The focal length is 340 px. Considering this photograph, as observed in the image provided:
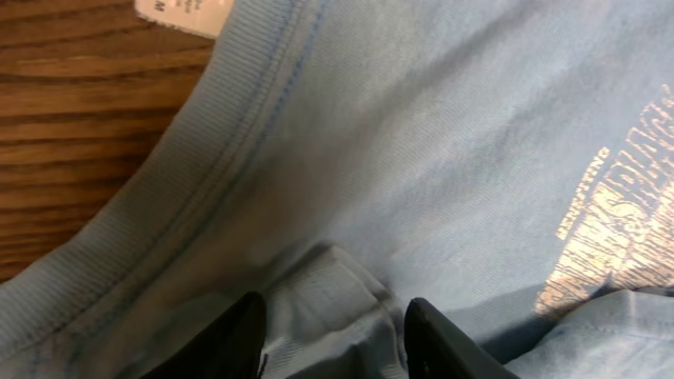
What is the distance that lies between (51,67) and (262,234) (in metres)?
0.07

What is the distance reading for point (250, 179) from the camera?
97 millimetres

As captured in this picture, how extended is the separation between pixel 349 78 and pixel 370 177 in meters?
0.03

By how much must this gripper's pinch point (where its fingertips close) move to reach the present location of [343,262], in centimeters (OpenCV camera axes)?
(0.3, -1.2, 0.9)

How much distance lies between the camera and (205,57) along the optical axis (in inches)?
3.62

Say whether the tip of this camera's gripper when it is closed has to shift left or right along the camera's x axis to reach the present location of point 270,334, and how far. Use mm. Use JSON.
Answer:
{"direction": "left", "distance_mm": 19}

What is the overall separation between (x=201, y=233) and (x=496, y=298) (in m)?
0.10

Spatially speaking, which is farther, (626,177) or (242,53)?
(626,177)

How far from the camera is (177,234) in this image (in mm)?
94

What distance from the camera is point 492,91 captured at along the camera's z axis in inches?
4.16

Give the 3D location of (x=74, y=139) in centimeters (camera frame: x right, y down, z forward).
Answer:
(-7.0, -1.3, 9.0)

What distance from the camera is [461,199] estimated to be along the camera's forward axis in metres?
0.11

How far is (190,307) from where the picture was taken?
96 mm

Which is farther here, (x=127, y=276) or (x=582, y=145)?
(x=582, y=145)

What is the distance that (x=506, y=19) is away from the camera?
0.10 metres

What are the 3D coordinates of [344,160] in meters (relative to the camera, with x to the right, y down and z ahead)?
(0.002, -0.009, 0.102)

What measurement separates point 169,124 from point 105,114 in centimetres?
1.6

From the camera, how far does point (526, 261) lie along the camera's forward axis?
117 millimetres

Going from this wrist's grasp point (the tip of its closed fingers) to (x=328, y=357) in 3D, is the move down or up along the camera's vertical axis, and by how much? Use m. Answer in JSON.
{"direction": "down", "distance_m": 0.018}

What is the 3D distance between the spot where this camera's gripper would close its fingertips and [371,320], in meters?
0.02

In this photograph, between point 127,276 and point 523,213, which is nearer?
point 127,276

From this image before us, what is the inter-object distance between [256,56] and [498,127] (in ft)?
0.25

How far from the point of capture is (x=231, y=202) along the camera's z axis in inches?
3.80

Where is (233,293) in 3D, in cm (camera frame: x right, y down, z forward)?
(-3.0, 3.0, 9.9)
